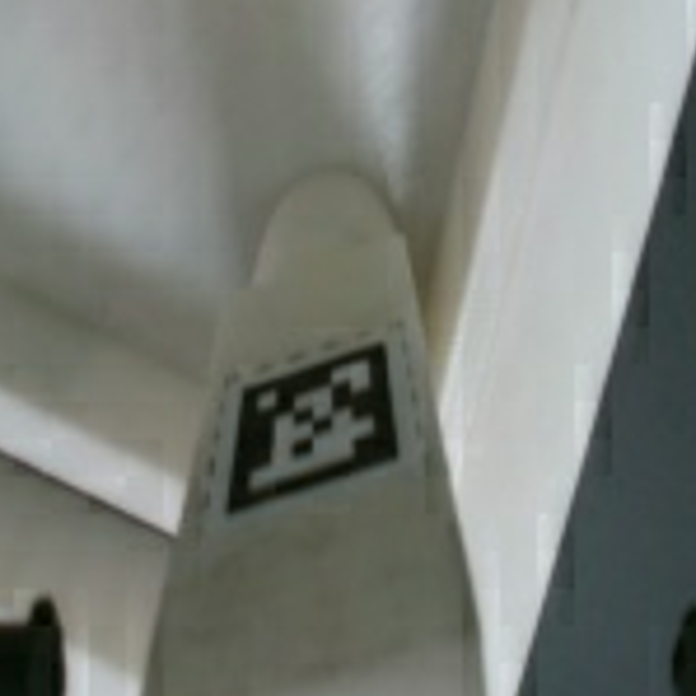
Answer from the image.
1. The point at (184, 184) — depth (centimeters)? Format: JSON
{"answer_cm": 15.3}
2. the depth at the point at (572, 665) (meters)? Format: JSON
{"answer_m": 0.183}
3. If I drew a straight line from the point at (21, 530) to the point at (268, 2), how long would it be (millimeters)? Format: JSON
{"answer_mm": 79}
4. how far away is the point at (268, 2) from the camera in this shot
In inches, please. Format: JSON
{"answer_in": 5.7}
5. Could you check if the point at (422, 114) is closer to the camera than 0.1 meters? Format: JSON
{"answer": false}
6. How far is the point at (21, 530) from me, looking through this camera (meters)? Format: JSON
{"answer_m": 0.150}
